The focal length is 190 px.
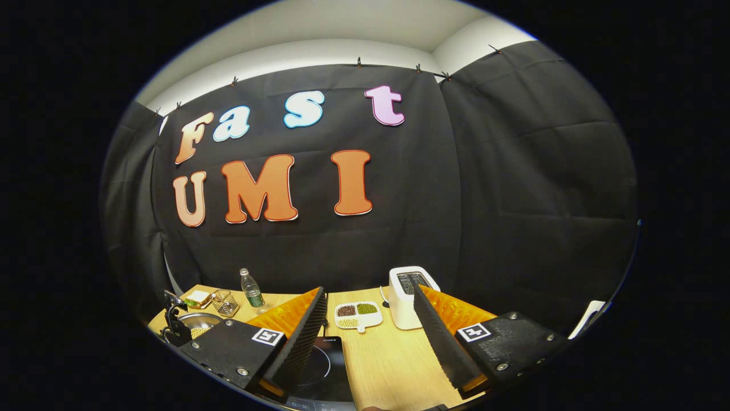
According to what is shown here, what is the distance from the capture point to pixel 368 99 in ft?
2.403

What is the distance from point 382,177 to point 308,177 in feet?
1.009

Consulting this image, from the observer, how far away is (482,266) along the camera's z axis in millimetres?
673

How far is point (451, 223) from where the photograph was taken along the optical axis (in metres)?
0.823

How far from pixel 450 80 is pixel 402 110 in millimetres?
479

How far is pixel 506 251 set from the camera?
22.47 inches

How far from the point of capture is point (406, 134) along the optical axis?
0.773m

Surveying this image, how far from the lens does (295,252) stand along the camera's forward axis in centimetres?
72.6

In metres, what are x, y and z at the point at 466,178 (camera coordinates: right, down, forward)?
(0.480, -0.166, 0.774)

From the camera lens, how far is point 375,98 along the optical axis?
0.741 metres

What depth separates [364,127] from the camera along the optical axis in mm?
740

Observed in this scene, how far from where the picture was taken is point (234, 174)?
0.644 metres

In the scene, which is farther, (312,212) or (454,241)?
(454,241)

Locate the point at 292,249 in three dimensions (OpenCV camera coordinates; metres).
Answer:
(-0.315, 0.195, 0.723)

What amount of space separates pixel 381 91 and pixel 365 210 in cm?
69.2

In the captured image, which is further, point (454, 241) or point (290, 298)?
point (454, 241)

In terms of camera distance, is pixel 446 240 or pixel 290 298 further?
pixel 446 240

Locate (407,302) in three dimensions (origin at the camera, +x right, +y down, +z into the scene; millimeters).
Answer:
(99, 253, 382)

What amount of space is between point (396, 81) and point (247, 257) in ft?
4.150

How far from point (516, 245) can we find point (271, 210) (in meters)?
1.019

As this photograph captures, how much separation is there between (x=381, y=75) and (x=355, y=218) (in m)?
0.879
